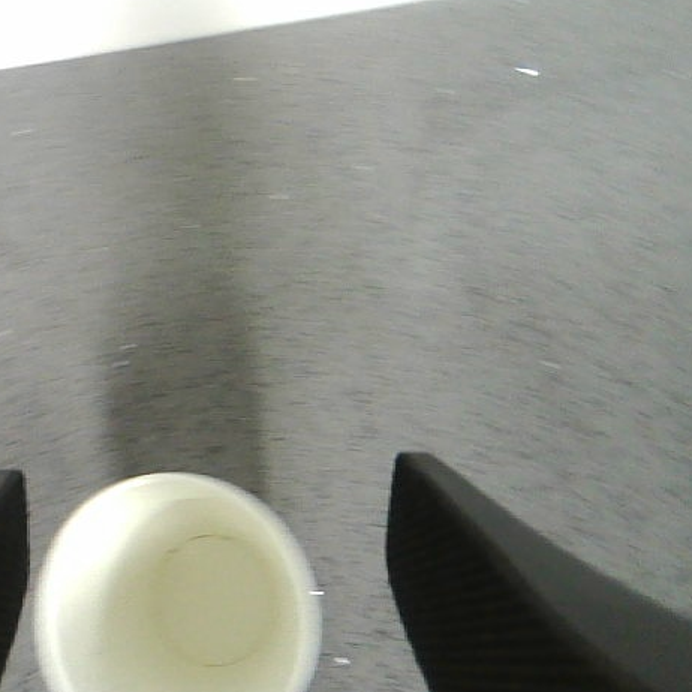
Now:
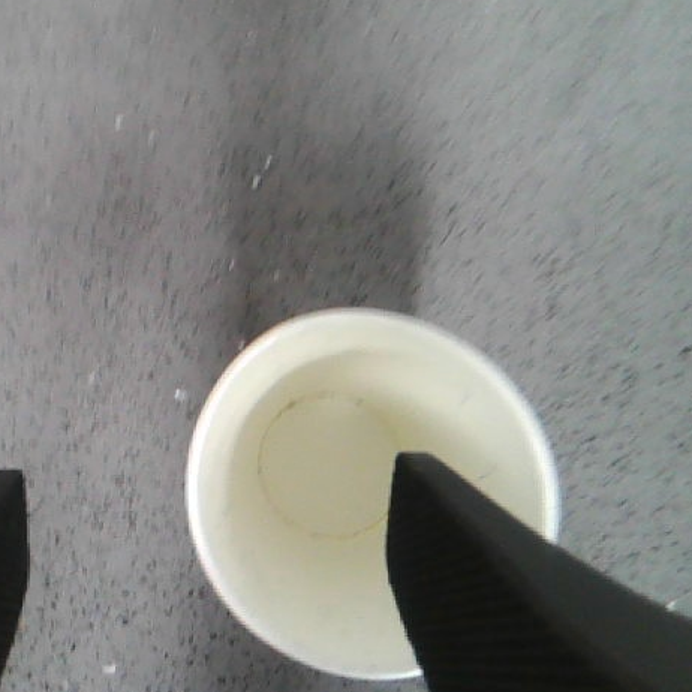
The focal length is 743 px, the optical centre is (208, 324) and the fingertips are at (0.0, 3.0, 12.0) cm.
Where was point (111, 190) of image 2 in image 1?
[4, 391]
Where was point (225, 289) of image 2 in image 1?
[107, 459]
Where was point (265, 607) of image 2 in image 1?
out of view
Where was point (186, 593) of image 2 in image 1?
out of view
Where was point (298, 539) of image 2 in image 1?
[190, 672]
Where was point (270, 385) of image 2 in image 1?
[122, 538]
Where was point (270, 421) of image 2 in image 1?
[157, 567]
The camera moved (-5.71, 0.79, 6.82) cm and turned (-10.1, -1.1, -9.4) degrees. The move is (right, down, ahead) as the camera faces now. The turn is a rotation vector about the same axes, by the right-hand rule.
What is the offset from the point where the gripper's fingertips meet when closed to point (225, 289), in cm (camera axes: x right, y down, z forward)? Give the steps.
In image 1: (107, 459)
Lens distortion: small
Corrected for the turn = (107, 459) rotated by (10.1, 1.1, 9.4) degrees = (113, 310)
Shift in x = 113 - 225 = -112 px
Pixels from centre = 113 - 208 = -95 px
Depth = (focal length * move right - pixels from centre * move ahead) / shift = (743 * (-5.71) - (-95) * 6.82) / (-112) = (-4242.53 - (-647.9)) / (-112) = -3594.63 / (-112) = 32.1 cm
Right of the camera = (x - centre x) * depth / focal length = (225 - 208) * 32.1 / 743 = 0.7 cm
Down from the camera = (y - centre y) * depth / focal length = (289 - 324) * 32.1 / 743 = -1.5 cm
Offset = (right, down, depth) - fingertips = (0.7, -1.5, 32.1) - (0.0, 3.0, 12.0) = (0.7, -4.5, 20.1) cm
Between the fingers? no
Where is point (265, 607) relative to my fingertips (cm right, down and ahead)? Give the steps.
In image 1: out of view, so can't triangulate
Depth ~ 20.6 cm
Right of the camera = (x - centre x) * depth / focal length = (265 - 208) * 20.6 / 743 = 1.6 cm
Down from the camera = (y - centre y) * depth / focal length = (607 - 324) * 20.6 / 743 = 7.8 cm
Offset = (right, down, depth) - fingertips = (1.6, 7.8, 20.6) - (0.0, 3.0, 12.0) = (1.6, 4.8, 8.6) cm
Between the fingers? no
